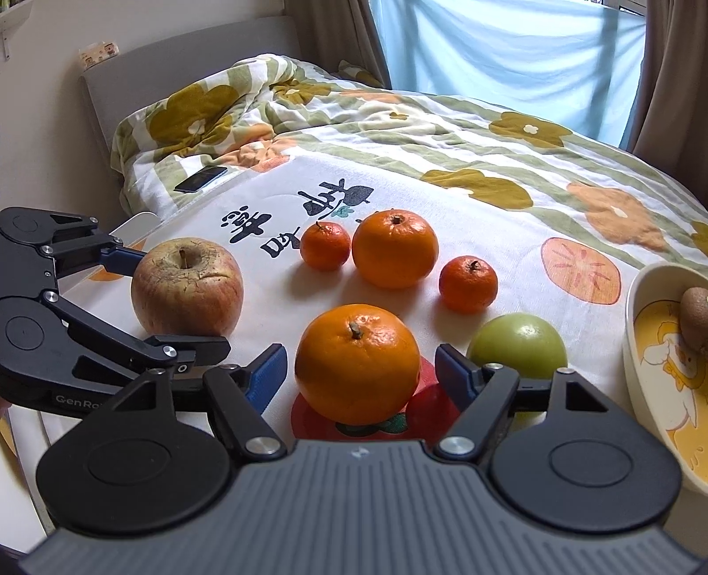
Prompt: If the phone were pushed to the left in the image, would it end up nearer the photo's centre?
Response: No.

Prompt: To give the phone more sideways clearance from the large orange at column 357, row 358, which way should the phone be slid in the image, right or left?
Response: Left.

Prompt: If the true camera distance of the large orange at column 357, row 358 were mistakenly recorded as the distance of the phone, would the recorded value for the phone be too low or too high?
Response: Too low.

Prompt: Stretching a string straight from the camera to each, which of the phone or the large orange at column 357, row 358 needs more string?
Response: The phone.

